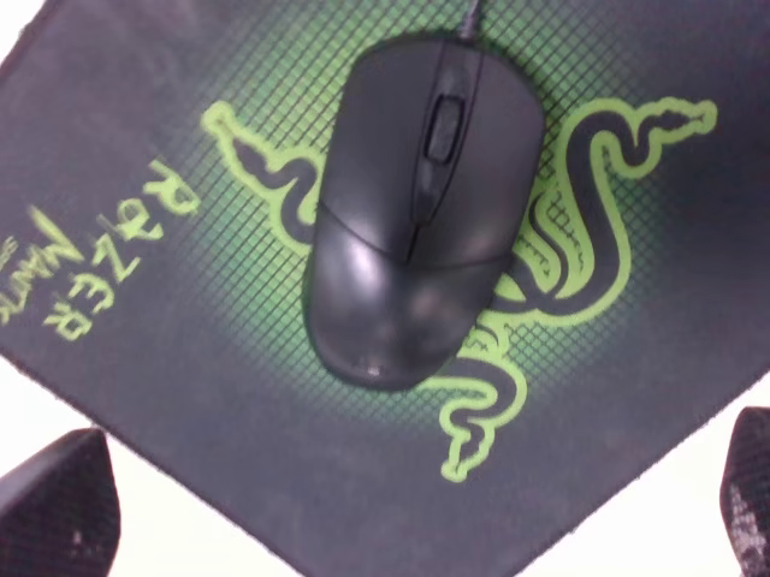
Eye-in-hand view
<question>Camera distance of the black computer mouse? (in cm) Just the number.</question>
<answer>19.5</answer>
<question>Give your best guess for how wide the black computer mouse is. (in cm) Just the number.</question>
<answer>5.6</answer>
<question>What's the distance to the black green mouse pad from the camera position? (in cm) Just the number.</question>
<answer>22.8</answer>
